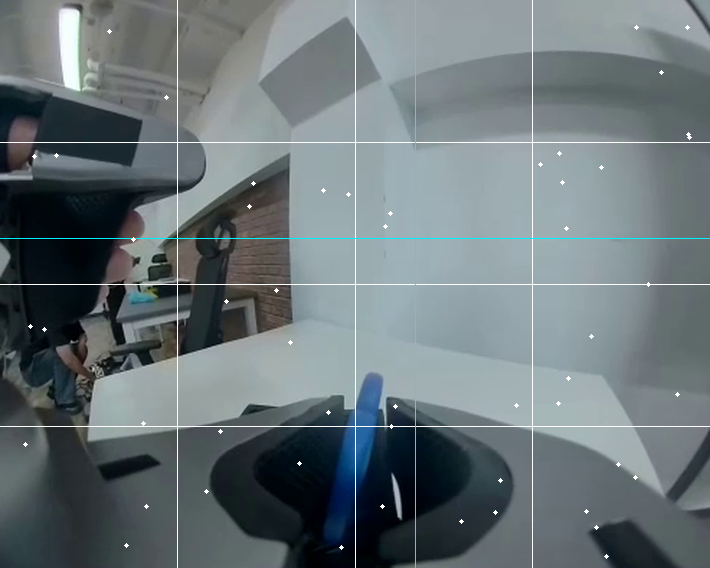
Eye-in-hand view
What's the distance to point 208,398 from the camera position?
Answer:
289mm.
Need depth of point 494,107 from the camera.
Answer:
460mm.
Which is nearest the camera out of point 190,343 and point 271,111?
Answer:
Point 190,343.
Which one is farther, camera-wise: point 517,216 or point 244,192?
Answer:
Point 244,192.
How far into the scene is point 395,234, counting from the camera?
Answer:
552mm.
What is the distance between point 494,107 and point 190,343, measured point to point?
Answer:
1324mm.
